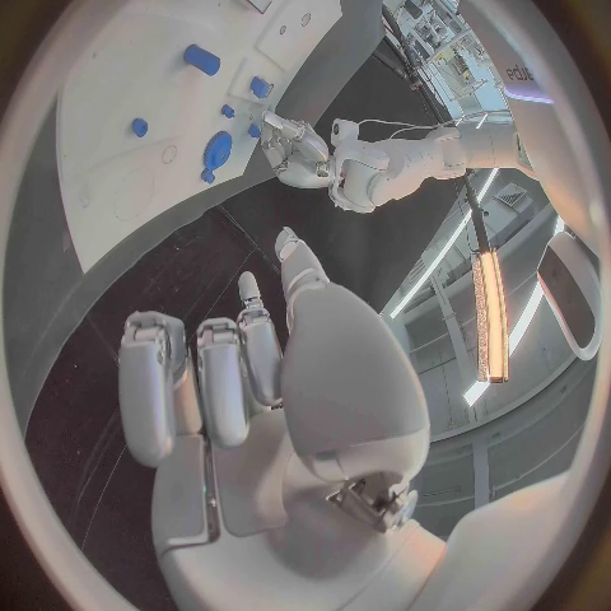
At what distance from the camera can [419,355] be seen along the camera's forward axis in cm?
236.7

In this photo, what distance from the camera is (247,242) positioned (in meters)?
0.909

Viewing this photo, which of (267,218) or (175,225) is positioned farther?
(267,218)

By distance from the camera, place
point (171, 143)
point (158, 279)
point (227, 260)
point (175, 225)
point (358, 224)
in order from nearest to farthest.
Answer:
point (171, 143) → point (175, 225) → point (158, 279) → point (227, 260) → point (358, 224)

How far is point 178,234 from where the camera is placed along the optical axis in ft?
2.131

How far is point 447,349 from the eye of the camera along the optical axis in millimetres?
2047

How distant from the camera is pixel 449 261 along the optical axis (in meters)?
2.456

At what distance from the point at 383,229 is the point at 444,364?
2244mm

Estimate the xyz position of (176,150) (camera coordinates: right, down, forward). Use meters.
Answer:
(-0.165, -0.166, 0.159)

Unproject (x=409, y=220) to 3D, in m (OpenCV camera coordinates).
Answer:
(0.796, -0.489, 1.039)

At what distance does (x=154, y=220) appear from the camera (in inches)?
8.09

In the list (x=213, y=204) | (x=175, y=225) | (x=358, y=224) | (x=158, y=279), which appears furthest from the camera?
(x=358, y=224)

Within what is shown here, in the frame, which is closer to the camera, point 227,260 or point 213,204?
point 213,204

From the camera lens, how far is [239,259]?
0.874 meters

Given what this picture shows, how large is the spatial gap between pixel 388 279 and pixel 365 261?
9.21 inches

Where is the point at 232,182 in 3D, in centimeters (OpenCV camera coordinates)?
(-17.3, -25.3, 38.1)

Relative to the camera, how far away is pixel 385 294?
1.214 m

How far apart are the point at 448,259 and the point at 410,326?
132.1 centimetres

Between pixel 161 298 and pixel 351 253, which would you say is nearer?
pixel 161 298

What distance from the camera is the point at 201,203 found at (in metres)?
0.314

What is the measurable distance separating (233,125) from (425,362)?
3.127m

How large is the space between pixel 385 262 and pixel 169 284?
4.250 ft

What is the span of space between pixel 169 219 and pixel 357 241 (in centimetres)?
103.5
